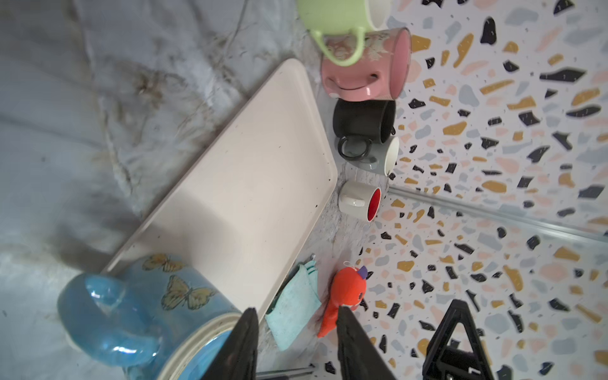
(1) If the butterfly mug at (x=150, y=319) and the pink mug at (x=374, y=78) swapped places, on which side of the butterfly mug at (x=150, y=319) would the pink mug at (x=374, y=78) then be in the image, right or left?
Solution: left
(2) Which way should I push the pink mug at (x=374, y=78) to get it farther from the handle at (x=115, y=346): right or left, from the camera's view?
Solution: right
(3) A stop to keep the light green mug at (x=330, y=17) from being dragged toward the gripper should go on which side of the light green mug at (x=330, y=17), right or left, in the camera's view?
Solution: left
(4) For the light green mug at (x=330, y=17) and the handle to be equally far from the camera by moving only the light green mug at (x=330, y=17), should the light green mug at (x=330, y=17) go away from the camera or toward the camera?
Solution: toward the camera
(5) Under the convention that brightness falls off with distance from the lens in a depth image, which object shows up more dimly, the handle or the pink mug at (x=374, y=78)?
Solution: the pink mug
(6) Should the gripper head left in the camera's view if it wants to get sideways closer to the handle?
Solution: yes
